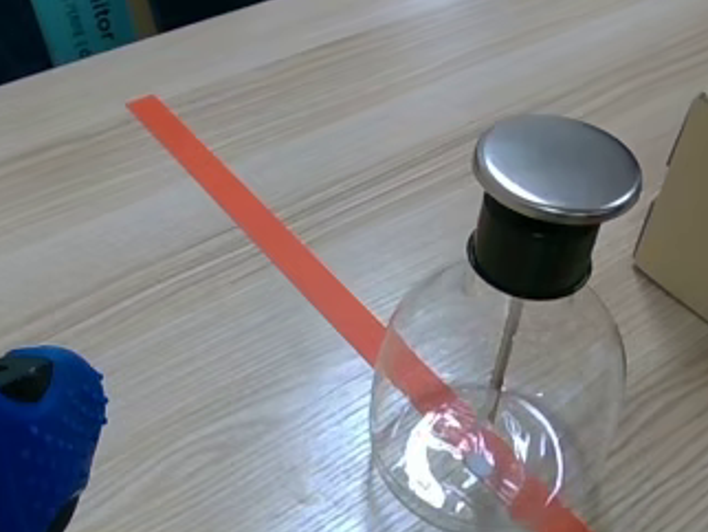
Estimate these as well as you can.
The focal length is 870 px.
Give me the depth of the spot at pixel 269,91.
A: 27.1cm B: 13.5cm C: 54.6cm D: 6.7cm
C
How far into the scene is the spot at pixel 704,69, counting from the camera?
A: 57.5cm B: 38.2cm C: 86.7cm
A
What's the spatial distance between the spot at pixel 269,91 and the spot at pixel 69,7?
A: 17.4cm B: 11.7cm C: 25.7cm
A
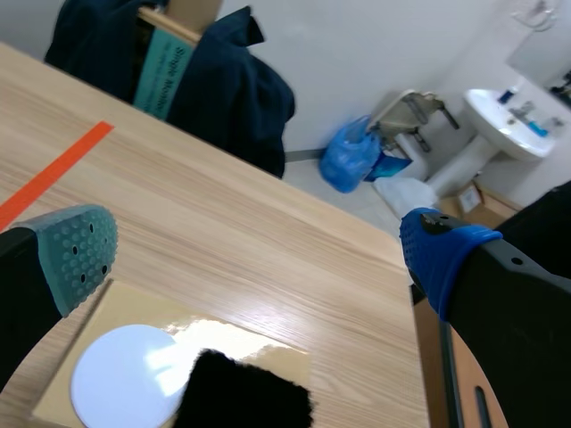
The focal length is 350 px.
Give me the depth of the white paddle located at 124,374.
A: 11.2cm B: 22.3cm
B
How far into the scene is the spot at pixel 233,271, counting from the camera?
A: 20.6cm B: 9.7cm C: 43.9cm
C
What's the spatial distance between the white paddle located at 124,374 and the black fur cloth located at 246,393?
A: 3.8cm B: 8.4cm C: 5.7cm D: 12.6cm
B
